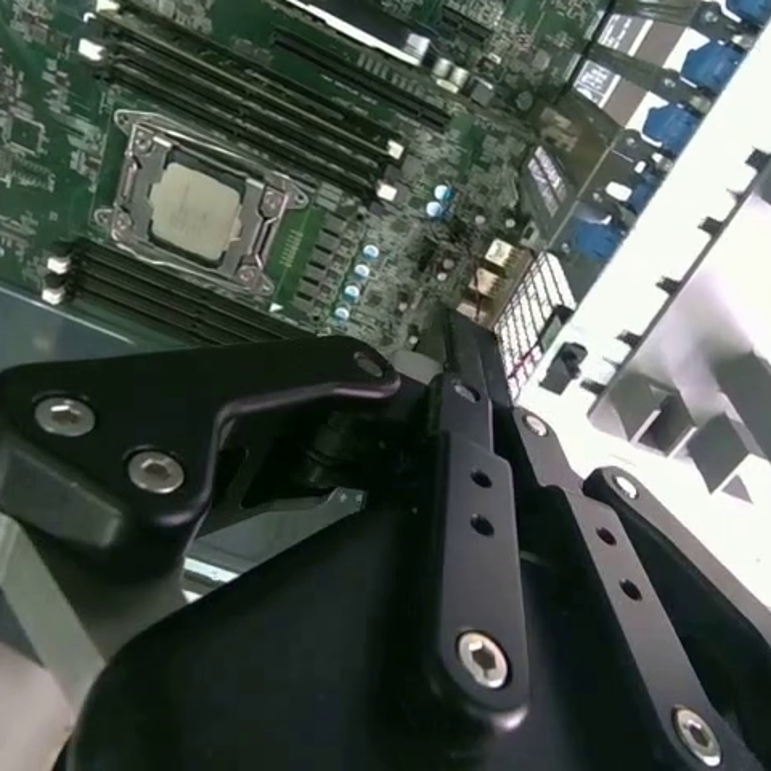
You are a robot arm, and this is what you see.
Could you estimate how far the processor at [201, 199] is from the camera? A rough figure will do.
roughly 13 in
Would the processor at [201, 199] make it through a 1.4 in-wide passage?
no
